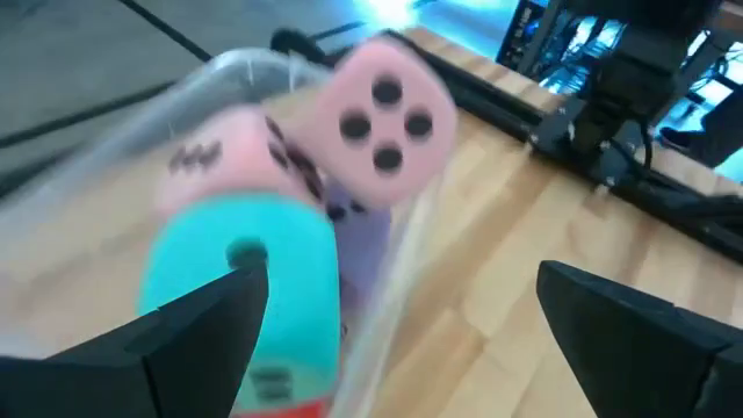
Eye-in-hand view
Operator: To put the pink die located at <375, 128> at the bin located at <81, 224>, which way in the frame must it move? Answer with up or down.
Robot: down
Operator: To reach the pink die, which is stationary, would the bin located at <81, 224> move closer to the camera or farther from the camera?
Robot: closer
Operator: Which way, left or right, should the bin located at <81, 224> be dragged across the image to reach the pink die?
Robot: right
